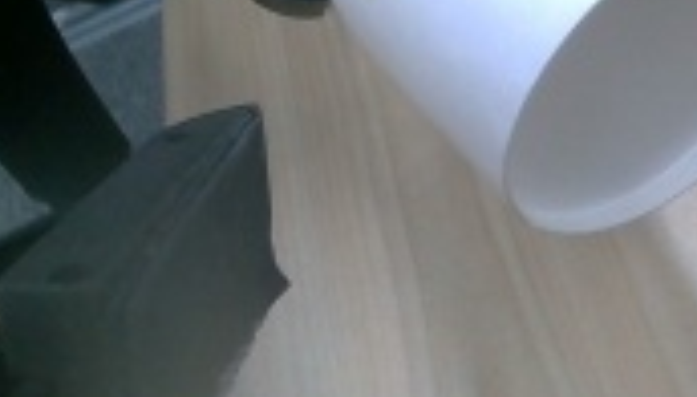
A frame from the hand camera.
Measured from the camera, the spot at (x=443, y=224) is 21 cm away.
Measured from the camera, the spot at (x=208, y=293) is 8 cm away.
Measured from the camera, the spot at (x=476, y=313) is 20 cm away.
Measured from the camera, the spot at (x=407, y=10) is 11 cm away.
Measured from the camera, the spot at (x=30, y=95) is 51 cm away.
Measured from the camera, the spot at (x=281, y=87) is 26 cm away.
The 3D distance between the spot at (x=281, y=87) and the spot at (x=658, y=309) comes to 13 cm.
